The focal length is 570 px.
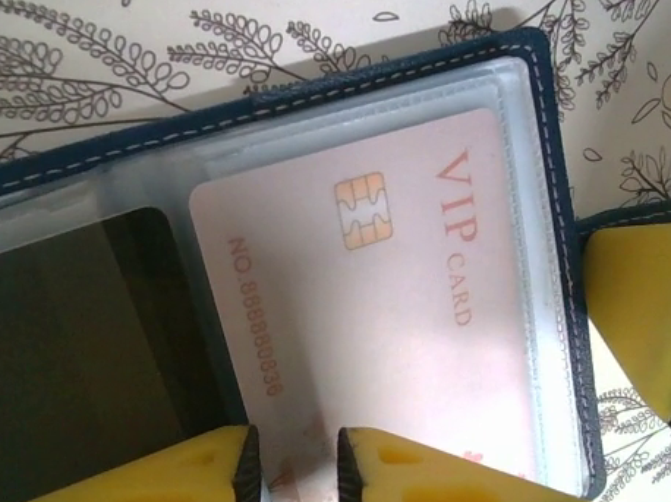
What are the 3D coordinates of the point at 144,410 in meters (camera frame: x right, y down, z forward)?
(-0.030, 0.025, 0.086)

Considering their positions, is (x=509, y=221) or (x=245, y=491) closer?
(x=245, y=491)

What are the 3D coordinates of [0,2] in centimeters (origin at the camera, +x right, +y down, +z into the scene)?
(-4.6, -3.5, 7.4)

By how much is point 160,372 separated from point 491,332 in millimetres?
59

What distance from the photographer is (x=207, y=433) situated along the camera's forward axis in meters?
0.086

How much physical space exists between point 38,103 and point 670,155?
0.445 feet

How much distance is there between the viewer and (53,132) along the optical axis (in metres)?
0.081

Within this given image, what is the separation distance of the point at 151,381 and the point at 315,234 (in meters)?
0.034

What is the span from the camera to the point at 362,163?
0.292 feet

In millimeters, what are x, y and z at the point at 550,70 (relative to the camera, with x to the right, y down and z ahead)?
(39, -33, 107)

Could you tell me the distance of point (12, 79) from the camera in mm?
77

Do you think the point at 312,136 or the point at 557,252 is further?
the point at 557,252

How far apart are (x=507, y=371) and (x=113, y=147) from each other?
0.080m

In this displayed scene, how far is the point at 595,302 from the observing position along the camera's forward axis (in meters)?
0.119

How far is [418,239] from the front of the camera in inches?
3.78

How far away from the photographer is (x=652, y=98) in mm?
133

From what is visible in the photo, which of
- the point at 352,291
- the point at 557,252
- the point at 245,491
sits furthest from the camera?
the point at 557,252

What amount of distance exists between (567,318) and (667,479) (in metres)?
0.083

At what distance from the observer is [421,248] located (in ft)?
0.317

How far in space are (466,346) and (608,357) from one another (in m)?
0.059

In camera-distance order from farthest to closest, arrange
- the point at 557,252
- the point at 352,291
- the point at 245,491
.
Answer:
1. the point at 557,252
2. the point at 352,291
3. the point at 245,491

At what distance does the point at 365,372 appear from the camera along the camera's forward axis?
0.319 feet

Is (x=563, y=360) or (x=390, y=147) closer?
(x=390, y=147)
